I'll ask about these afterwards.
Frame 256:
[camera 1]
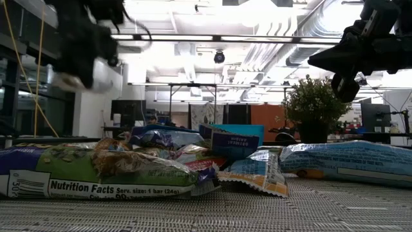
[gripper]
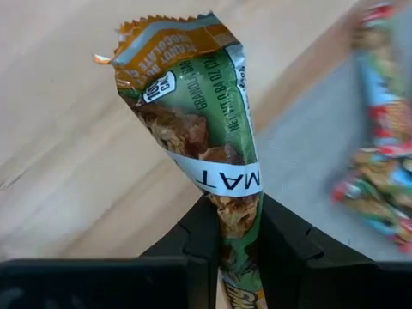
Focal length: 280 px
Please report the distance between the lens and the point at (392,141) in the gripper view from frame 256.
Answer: 27.4 centimetres
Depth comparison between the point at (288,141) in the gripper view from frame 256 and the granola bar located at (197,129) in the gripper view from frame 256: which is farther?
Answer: The point at (288,141) in the gripper view from frame 256
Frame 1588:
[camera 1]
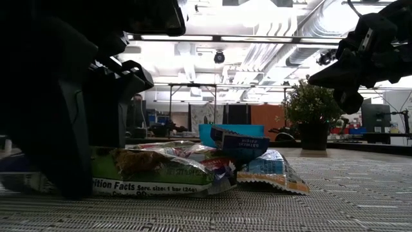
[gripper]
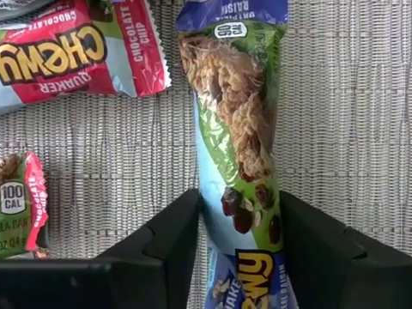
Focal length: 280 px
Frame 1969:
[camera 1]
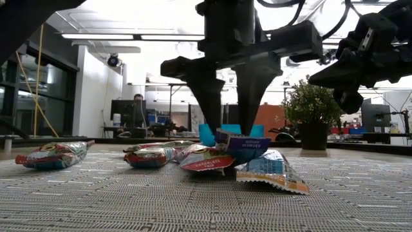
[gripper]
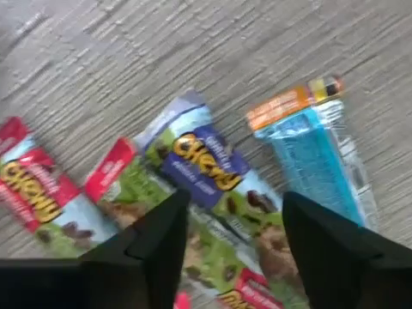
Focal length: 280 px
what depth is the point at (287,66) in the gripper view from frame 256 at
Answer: 24.5 centimetres
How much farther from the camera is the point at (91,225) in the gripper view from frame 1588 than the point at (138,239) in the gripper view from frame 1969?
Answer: 4.8 centimetres
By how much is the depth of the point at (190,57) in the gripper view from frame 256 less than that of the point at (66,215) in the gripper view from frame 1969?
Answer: 7.4 centimetres
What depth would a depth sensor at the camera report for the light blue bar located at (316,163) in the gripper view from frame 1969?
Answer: 12.3 centimetres
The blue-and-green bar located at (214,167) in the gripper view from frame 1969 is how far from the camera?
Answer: 12.8 centimetres
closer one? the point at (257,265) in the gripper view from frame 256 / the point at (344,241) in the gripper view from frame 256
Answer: The point at (257,265) in the gripper view from frame 256
